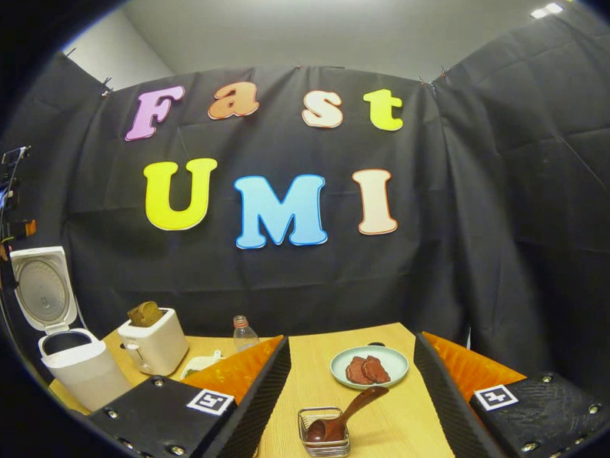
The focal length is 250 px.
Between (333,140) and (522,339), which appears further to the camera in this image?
(333,140)

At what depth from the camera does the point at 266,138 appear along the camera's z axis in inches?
39.39

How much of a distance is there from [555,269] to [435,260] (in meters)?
0.53

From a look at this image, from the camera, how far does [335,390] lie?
0.47 m

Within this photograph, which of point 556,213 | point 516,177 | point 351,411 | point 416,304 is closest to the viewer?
point 351,411

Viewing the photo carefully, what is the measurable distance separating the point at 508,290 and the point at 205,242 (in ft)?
3.94

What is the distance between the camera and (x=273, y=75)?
1.02m

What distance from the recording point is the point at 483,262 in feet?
2.52

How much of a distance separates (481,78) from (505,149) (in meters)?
0.46

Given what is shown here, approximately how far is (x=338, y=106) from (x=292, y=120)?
0.23 m

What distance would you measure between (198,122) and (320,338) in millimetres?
1135

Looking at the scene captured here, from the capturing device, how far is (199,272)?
0.95m

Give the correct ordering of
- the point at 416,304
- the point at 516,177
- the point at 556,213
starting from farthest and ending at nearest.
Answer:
the point at 416,304, the point at 516,177, the point at 556,213

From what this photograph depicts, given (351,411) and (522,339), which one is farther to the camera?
(522,339)

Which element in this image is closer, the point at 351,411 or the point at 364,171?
the point at 351,411

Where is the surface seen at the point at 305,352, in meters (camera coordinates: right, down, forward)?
(-0.016, 0.432, 0.689)

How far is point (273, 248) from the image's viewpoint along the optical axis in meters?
0.97

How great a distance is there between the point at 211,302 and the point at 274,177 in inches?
25.02

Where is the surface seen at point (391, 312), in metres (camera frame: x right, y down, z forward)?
(0.352, 0.404, 0.949)

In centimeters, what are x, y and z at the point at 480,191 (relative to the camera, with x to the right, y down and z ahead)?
(71.7, -18.6, 83.4)

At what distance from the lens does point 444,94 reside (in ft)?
3.35

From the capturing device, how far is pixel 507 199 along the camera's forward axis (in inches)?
27.74

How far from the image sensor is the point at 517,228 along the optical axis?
2.167ft
